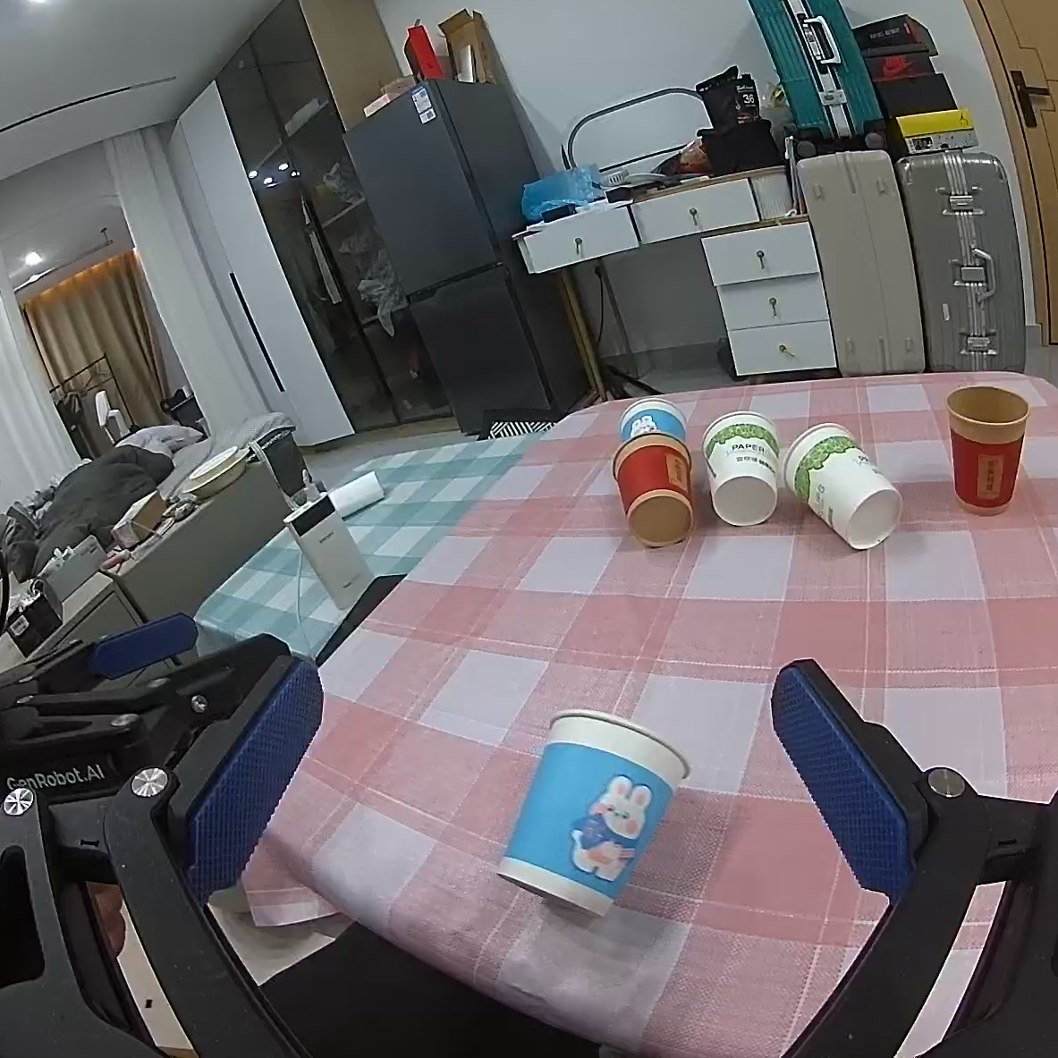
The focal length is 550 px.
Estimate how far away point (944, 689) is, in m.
0.24
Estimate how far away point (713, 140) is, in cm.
137.0
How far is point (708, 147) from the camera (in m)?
1.40
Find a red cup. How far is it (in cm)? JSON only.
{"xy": [986, 430], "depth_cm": 29.8}
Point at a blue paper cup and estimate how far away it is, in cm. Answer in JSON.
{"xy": [653, 414], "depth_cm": 54.5}
